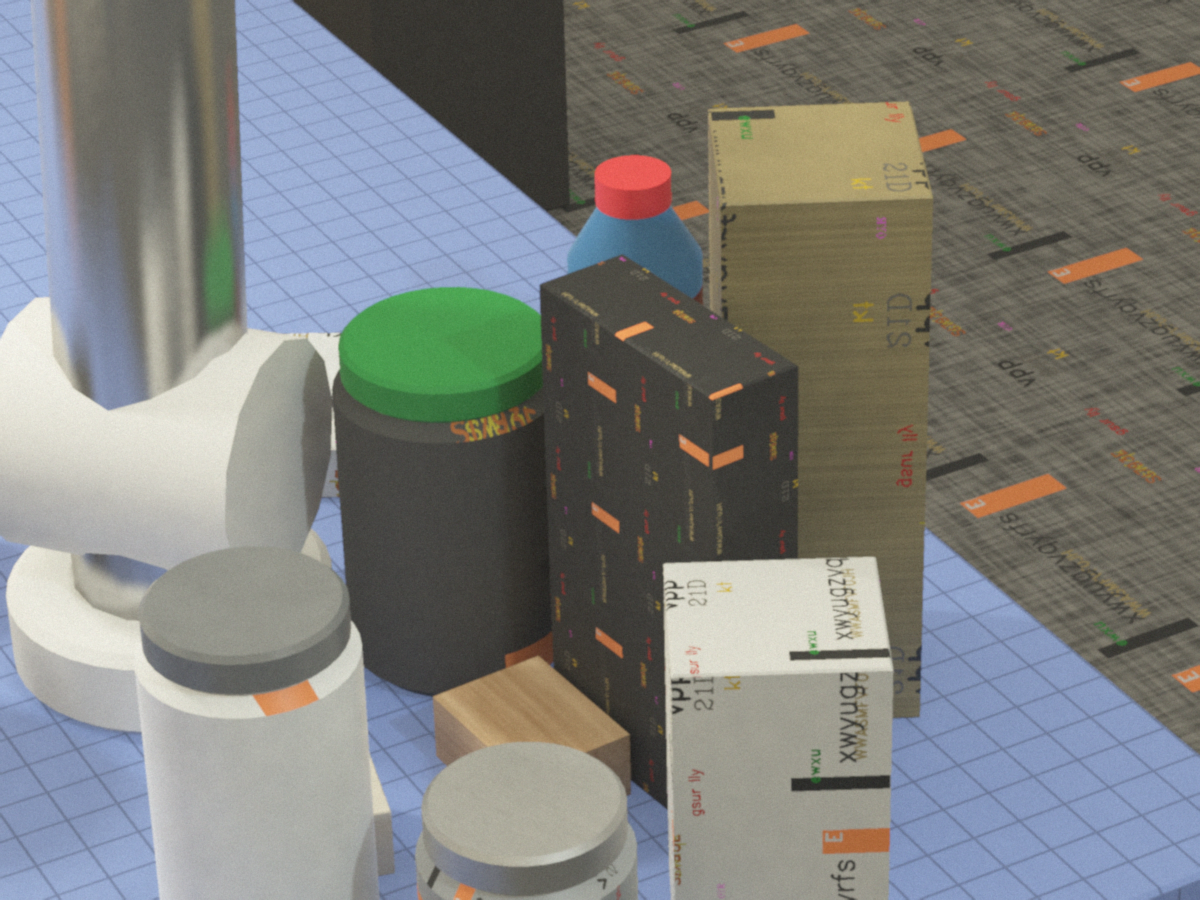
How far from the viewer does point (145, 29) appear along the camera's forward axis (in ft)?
4.094

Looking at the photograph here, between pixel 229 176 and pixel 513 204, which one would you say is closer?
pixel 229 176

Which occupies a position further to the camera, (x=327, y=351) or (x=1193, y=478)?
(x=1193, y=478)

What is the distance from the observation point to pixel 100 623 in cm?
135.3

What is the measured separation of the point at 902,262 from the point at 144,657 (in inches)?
11.47

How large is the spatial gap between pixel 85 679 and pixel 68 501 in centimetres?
6.8

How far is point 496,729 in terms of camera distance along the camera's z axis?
130.5cm

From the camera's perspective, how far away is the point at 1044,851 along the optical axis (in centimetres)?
128.1

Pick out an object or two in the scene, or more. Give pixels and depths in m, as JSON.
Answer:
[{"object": "box", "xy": [652, 476], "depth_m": 1.238}]

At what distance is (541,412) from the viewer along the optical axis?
4.329 feet

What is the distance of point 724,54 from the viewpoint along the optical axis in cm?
344.5

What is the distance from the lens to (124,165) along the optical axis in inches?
49.95

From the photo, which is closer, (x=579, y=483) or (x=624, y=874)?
(x=624, y=874)

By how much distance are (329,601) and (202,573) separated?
4.5 cm

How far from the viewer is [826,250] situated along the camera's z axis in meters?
1.248

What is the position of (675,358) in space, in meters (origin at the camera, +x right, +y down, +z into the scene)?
(0.025, -0.030, 1.213)

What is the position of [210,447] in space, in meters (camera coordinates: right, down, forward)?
(-0.136, -0.001, 1.298)

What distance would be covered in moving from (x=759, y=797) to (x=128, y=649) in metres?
0.273
